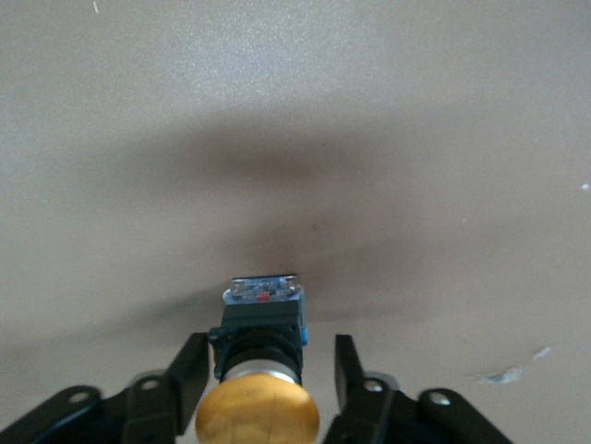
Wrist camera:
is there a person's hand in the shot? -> No, no hand visible.
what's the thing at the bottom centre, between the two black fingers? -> It's a push-button switch with a round yellow cap and a black body with a clear and blue end.
Camera-to-yellow button at <259, 418> range in millimeters? Tell me briefly. -> Close to 104 millimetres.
Depth reading at pixel <253, 16> in millimeters? Tell me briefly. -> Roughly 141 millimetres from the viewpoint.
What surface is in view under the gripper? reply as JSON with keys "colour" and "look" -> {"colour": "greyish beige", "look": "plain and smooth, with a few white marks"}
